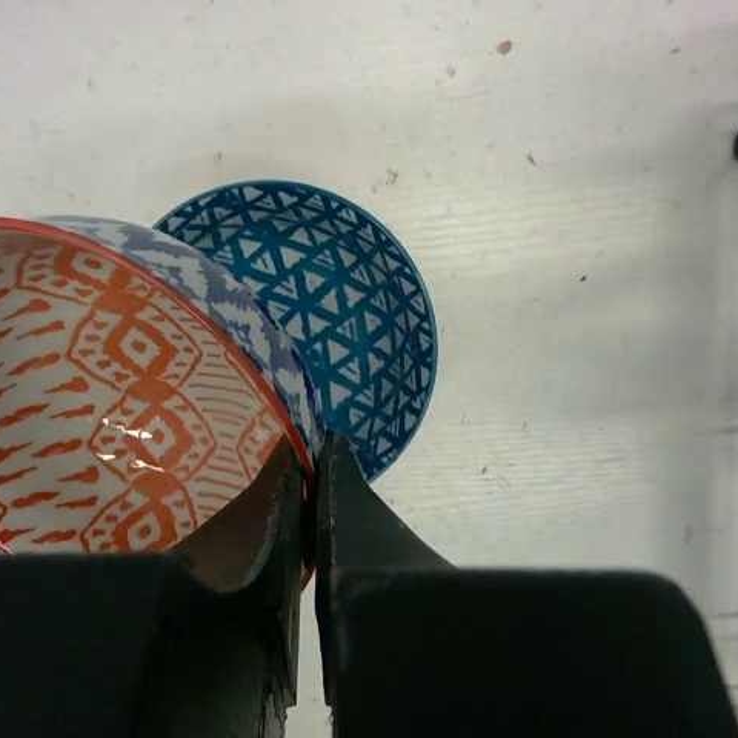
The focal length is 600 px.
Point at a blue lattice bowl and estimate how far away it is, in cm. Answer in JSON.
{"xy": [339, 306], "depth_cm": 23.5}
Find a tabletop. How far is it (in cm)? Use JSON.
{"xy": [583, 231], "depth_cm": 25.8}
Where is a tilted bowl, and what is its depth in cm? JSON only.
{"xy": [76, 386], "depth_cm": 17.2}
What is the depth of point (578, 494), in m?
0.274
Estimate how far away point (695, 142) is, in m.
0.252
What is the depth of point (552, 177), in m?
0.255
